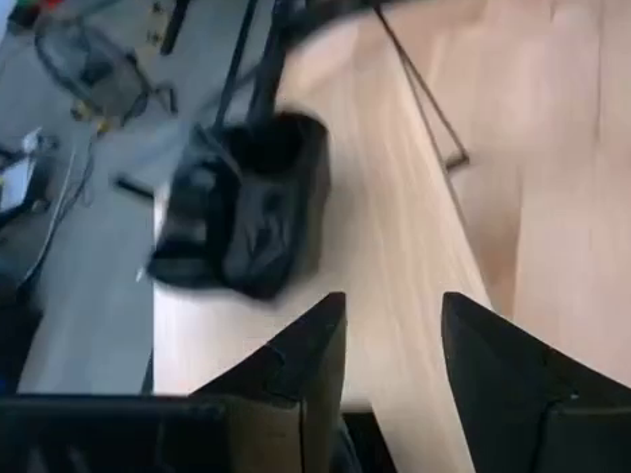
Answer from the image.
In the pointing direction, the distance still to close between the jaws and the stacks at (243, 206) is 11.0 centimetres.
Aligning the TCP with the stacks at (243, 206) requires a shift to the left.
